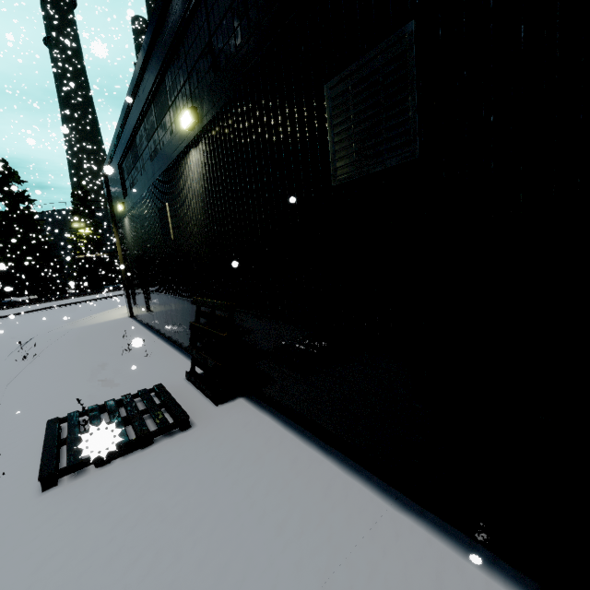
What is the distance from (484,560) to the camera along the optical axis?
248cm

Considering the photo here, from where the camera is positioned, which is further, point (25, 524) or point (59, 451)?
point (59, 451)

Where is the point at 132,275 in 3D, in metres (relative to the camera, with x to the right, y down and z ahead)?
(-8.06, -0.98, 14.62)

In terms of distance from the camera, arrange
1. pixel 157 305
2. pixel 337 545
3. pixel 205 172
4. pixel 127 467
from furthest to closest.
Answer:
pixel 157 305
pixel 205 172
pixel 127 467
pixel 337 545

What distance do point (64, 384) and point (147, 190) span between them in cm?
616

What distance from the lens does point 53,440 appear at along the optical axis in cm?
465

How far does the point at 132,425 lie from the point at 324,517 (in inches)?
151

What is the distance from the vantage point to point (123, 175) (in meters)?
12.8

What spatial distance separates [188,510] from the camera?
332 cm

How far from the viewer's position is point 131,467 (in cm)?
411

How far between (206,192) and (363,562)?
6013 mm

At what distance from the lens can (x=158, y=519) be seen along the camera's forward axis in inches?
127

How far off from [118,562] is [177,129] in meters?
7.37

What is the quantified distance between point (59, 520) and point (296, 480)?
2.72 metres

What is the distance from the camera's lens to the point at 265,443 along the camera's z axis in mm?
4312

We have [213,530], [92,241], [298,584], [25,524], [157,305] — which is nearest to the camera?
[298,584]

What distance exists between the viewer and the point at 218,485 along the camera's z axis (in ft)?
11.9

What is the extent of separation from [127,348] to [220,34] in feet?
30.8

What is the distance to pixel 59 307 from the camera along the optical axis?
27.9 meters

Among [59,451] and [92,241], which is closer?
[59,451]

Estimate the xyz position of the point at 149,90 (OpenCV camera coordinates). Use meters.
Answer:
(-3.77, -5.30, 7.66)

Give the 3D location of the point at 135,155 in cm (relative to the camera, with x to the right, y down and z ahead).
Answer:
(-578, -505, 1066)

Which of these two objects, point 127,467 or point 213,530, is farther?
point 127,467
